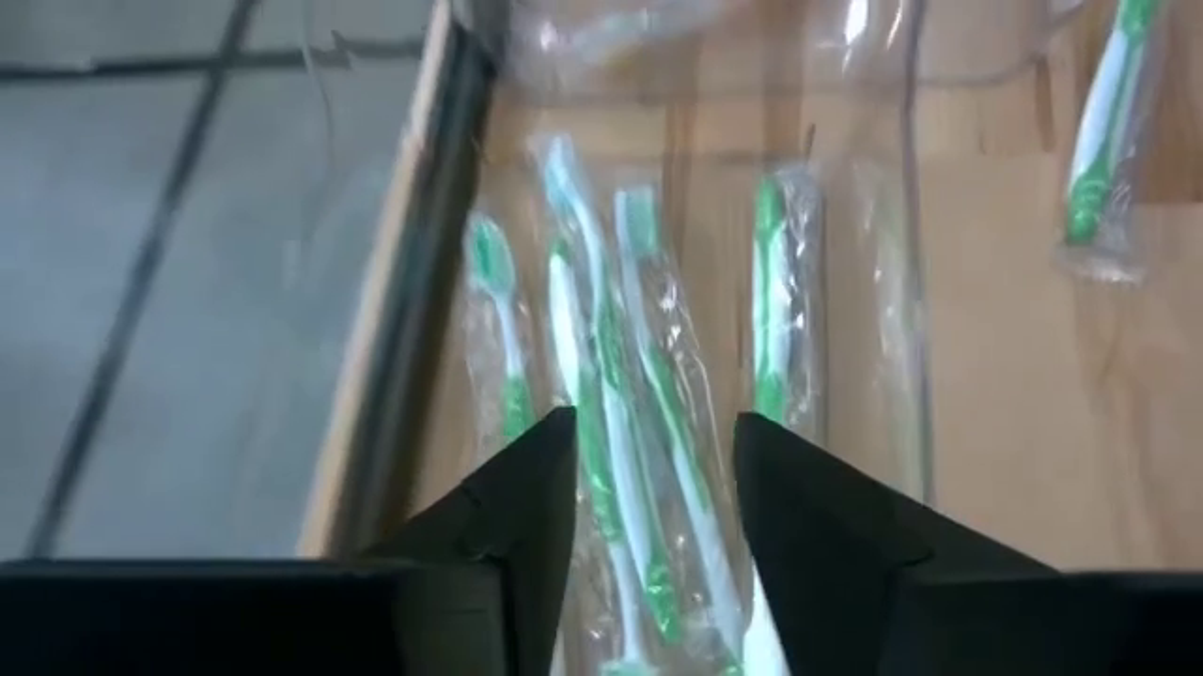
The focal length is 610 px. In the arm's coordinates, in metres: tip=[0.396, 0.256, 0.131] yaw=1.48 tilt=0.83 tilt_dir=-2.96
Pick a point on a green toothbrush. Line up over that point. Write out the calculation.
Green toothbrush: pixel (1104, 128)
Spot straight below the gripper: (722, 525)
Gap right in the image ≈ 0.141 m
Gap up in the image ≈ 0.125 m
Image right, in the arm's axes = (cos(yaw), sin(yaw)) = (cos(1.48), sin(1.48)) = (0.091, 0.996)
Image up, in the arm's axes = (-sin(yaw), cos(yaw)) = (-0.996, 0.091)
Move = gap right * image right + gap up * image up = 0.141 * (0.091, 0.996) + 0.125 * (-0.996, 0.091) = (-0.112, 0.152) m
Goal = tip + move = (0.396, 0.256) + (-0.112, 0.152) = (0.284, 0.408) m
Length of the move = sqrt((-0.112)^2 + 0.152^2) = 0.189 m
Lined up before the move (within 0.02 m)? 0.189 >= 0.02, so no
